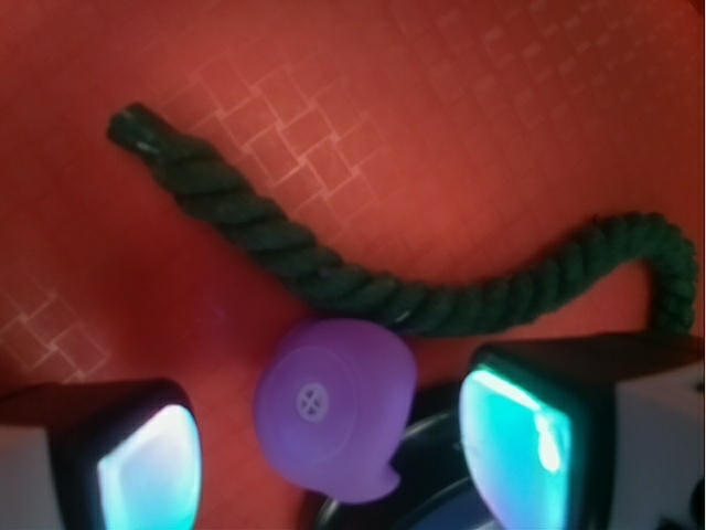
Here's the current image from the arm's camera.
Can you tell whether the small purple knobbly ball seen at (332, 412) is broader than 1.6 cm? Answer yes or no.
yes

